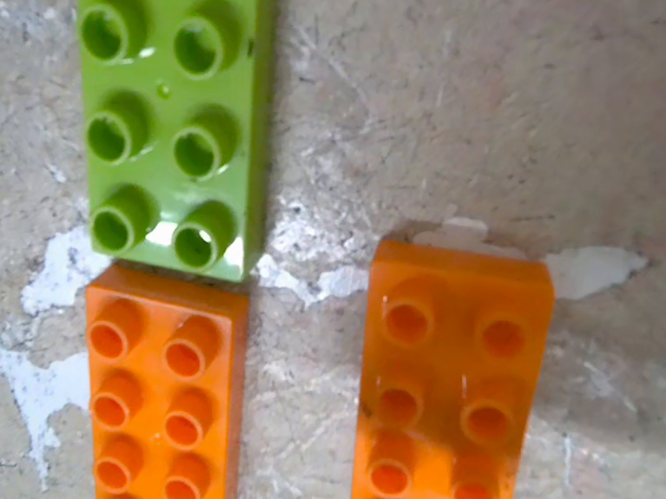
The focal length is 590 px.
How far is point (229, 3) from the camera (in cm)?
9.4
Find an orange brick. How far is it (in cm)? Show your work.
Position in the image: (459, 311)
Edges: (359, 398), (526, 422)
Apparent span = sqrt((526 - 359)**2 + (422 - 398)**2) = 169 px
Actual span ~ 2.9 cm
Distance from the camera = focal length * actual span / apparent span = 590 * 2.9 / 169 = 10.1 cm
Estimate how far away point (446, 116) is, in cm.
10.2
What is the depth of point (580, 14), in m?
0.09
